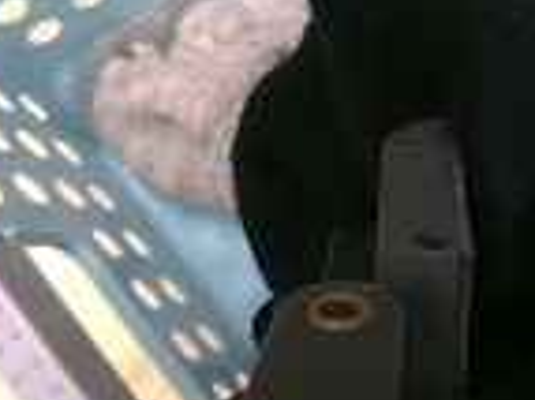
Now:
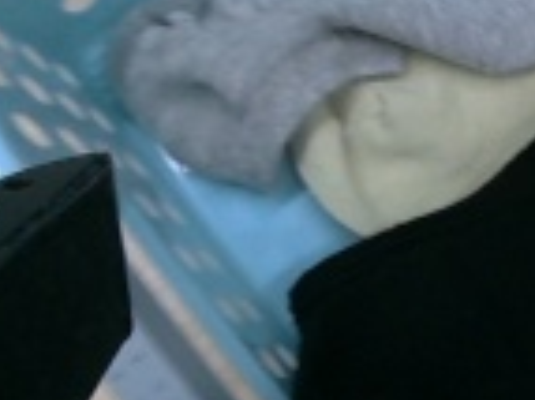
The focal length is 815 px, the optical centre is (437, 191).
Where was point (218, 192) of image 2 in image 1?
[187, 217]
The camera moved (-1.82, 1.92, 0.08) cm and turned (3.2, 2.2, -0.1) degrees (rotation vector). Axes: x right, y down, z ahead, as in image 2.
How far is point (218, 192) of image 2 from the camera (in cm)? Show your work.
In image 1: (187, 217)
Lens distortion: small
With the camera's turn undone = (187, 217) rotated by (-3.2, -2.2, 0.1) degrees = (151, 263)
Disparity in y = 263 - 192 = 71 px
Pixels from centre = 263 - 191 = 72 px
Depth = (focal length * move down - pixels from centre * move ahead) / disparity = (815 * 1.92 - 72 * 0.08) / 71 = (1564.8 - 5.76) / 71 = 1559.04 / 71 = 22.0 cm
